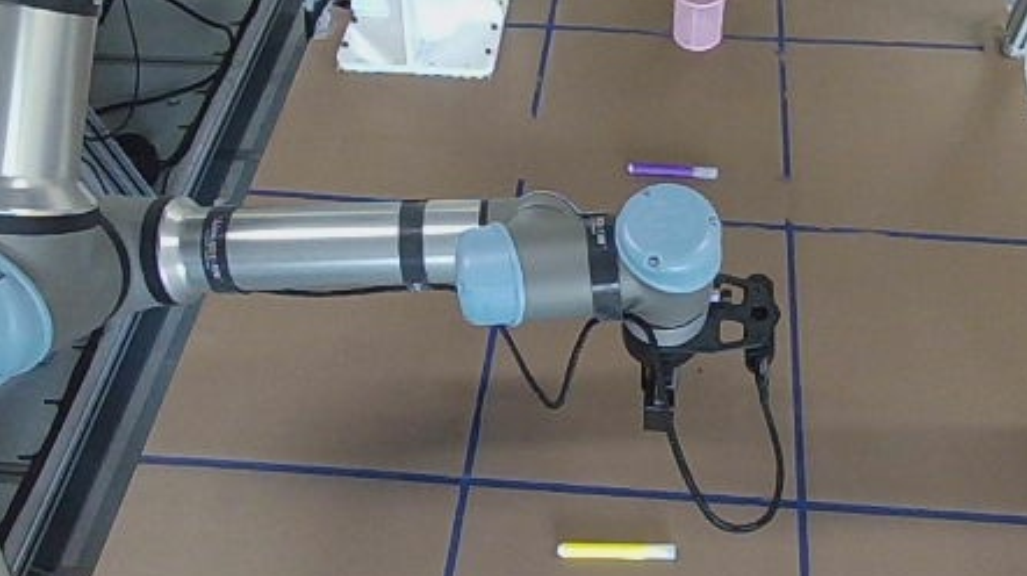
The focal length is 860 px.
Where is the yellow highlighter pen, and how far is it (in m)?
(635, 551), 0.973 m
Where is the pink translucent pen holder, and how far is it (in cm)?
(700, 8), 139.5 cm
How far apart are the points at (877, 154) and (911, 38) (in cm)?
28.4
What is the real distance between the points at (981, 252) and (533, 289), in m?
0.833
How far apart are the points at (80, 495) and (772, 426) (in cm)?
161.6
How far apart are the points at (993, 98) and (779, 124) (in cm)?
35.9
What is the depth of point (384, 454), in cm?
104.8
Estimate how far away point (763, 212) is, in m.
1.259
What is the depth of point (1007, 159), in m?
1.311
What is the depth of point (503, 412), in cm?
107.5
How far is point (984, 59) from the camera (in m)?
1.443
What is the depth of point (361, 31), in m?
1.457
